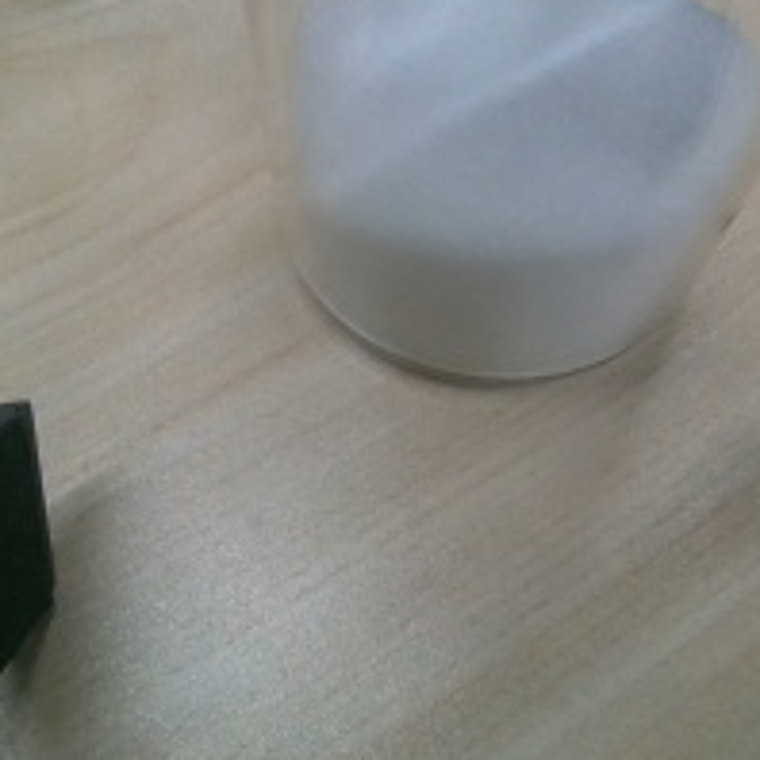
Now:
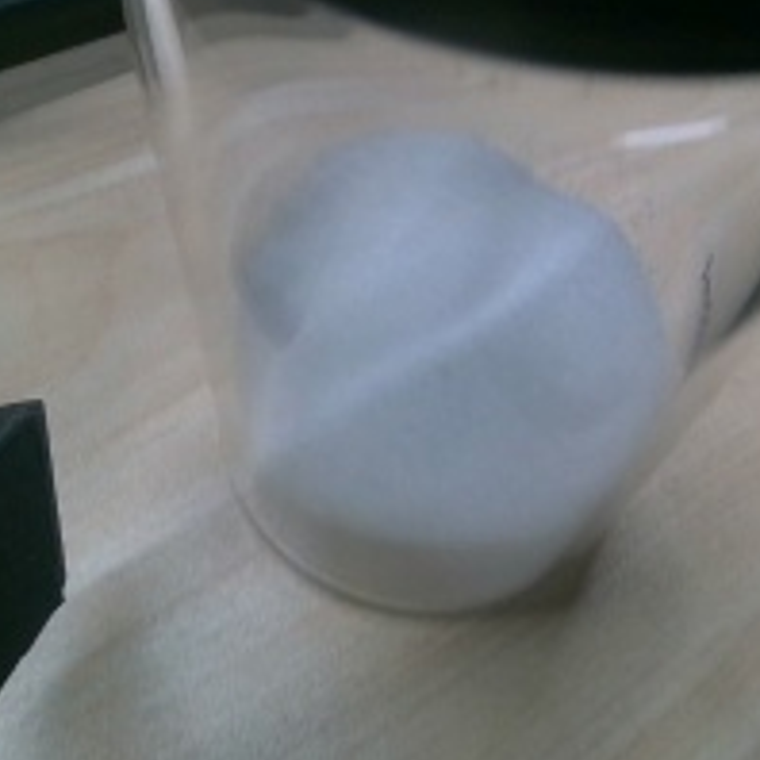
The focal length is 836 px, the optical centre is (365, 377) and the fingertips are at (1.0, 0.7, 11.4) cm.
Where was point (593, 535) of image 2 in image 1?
[670, 307]
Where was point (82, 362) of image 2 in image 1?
[128, 158]
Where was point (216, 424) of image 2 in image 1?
[275, 208]
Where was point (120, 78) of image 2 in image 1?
out of view
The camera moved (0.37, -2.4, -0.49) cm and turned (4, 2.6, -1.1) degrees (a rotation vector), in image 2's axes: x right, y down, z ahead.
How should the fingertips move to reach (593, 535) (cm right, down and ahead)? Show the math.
Match in image 1: (670, 307)
Lens distortion: small
With the camera's turn undone = (670, 307) rotated by (-4, -2.6, 1.1) degrees = (628, 372)
Disparity in y = 372 - 535 = -163 px
Pixels from centre = 372 - 377 = -5 px
Depth = (focal length × move down - pixels from centre × move ahead) / disparity = (836 × (-2.4) - (-5) × (-0.49)) / (-163) = (-2006.4 - 2.45) / (-163) = -2008.85 / (-163) = 12.3 cm
Right of the camera = (x - centre x) × depth / focal length = (593 - 365) × 12.3 / 836 = 3.4 cm
Down from the camera = (y - centre y) × depth / focal length = (535 - 377) × 12.3 / 836 = 2.3 cm
From the fingertips = (right, down, depth) - fingertips = (3.4, 2.3, 12.3) - (1.0, 0.7, 11.4) = (2.4, 1.6, 0.9) cm
Would closing now pinch that exact spot? no
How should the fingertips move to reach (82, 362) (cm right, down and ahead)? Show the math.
Match in image 1: (128, 158)
Lens distortion: small
With the camera's turn undone = (128, 158) rotated by (-4, -2.6, 1.1) degrees = (94, 212)
Disparity in y = 212 - 362 = -150 px
Pixels from centre = 212 - 377 = -165 px
Depth = (focal length × move down - pixels from centre × move ahead) / disparity = (836 × (-2.4) - (-165) × (-0.49)) / (-150) = (-2006.4 - 80.85) / (-150) = -2087.25 / (-150) = 13.9 cm
Right of the camera = (x - centre x) × depth / focal length = (82 - 365) × 13.9 / 836 = -4.7 cm
Down from the camera = (y - centre y) × depth / focal length = (362 - 377) × 13.9 / 836 = -0.2 cm
From the fingertips = (right, down, depth) - fingertips = (-4.7, -0.2, 13.9) - (1.0, 0.7, 11.4) = (-5.7, -0.9, 2.5) cm
Would closing now pinch that exact spot? no
